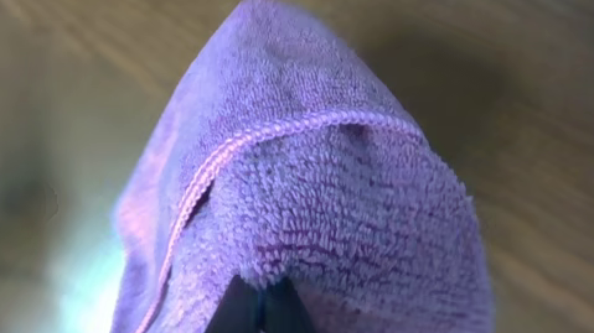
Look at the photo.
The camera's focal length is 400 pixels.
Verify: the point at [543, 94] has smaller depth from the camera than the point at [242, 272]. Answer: no
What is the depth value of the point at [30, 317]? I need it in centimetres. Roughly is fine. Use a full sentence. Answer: Along the camera's viewing axis, the point at [30, 317] is 32 centimeters out.
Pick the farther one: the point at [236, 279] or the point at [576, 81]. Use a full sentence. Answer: Of the two, the point at [236, 279] and the point at [576, 81], the farther is the point at [576, 81].
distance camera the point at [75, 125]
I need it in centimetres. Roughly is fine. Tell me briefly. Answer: The camera depth at the point at [75, 125] is 34 centimeters.
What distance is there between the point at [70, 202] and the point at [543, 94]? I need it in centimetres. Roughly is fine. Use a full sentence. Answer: The actual distance between the point at [70, 202] and the point at [543, 94] is close to 39 centimeters.
